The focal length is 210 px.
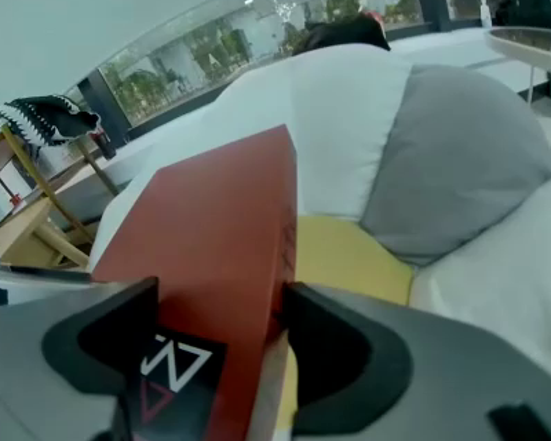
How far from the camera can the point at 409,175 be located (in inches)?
11.21

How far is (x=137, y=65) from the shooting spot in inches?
25.71

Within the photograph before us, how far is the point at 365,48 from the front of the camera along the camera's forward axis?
1.068 feet

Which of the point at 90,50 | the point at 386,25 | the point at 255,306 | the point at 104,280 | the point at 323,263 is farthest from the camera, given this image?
the point at 386,25

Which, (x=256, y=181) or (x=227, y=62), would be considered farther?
(x=227, y=62)

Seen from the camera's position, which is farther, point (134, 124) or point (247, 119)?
point (134, 124)

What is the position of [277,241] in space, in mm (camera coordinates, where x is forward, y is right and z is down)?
(101, 1, 10)

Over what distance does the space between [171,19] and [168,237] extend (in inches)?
32.38

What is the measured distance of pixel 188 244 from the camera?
0.359ft

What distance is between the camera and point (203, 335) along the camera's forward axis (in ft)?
0.273

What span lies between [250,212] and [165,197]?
0.068 m

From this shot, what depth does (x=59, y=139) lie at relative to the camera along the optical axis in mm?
364

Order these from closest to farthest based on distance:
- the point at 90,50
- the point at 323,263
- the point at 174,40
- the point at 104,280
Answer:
1. the point at 104,280
2. the point at 323,263
3. the point at 90,50
4. the point at 174,40

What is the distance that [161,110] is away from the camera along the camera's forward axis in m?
0.778

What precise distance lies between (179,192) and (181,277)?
0.061 metres

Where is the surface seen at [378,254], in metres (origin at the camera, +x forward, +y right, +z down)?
(0.327, 0.160, 0.055)

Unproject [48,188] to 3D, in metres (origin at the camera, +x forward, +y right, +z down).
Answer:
(0.364, -0.631, -0.061)

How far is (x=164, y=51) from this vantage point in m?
0.648

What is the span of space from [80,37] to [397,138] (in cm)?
109.1

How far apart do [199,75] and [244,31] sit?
29.5 centimetres

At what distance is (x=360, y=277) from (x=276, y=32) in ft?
3.197

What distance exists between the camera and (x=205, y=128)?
1.487ft

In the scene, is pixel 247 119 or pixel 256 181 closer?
pixel 256 181
